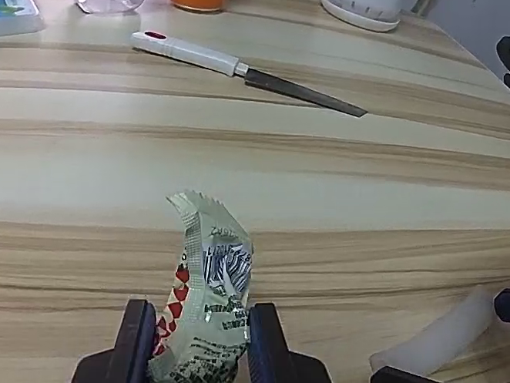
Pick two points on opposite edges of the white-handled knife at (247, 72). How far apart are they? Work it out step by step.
True size ≈ 20.5 cm
Opposite edges: (133, 35), (366, 112)
Apparent size = sqrt((366 - 133)^2 + (112 - 35)^2) = 245 px
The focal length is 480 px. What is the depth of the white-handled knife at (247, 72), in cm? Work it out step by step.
Distance = focal length * true size / apparent size = 480 * 20.5 / 245 = 40.2 cm
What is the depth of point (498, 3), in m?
1.268
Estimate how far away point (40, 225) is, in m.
0.225
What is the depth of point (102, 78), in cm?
34.1
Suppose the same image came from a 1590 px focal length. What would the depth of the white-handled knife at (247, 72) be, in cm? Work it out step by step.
Distance = focal length * true size / apparent size = 1590 * 20.5 / 245 = 133.0 cm
